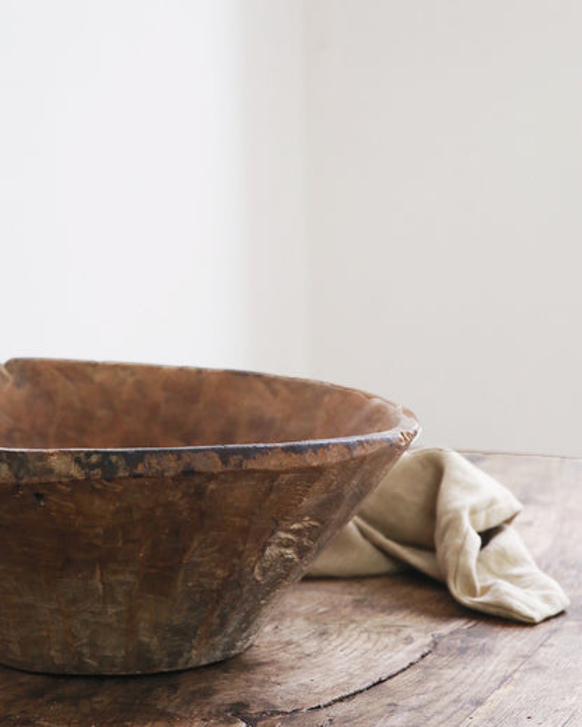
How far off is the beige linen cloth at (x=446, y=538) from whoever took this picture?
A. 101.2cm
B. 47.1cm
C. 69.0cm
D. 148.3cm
D
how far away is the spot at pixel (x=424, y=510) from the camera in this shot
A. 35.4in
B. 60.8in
B
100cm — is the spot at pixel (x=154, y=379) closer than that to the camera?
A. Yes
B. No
B
